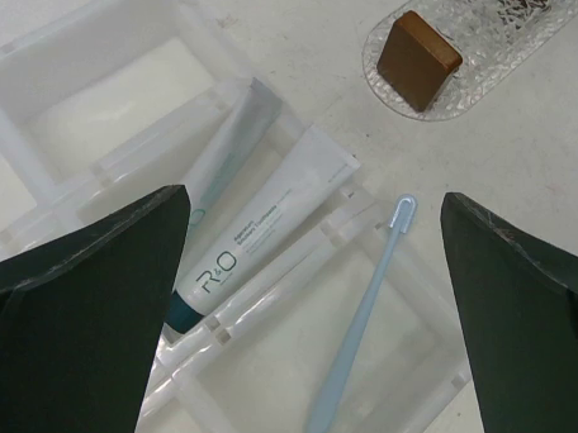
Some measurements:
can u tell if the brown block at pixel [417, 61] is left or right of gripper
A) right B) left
A)
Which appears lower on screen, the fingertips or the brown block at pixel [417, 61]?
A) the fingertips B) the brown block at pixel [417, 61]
A)
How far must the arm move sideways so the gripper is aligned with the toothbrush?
0.5 cm right
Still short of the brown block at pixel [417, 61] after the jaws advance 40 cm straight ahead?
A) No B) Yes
A)
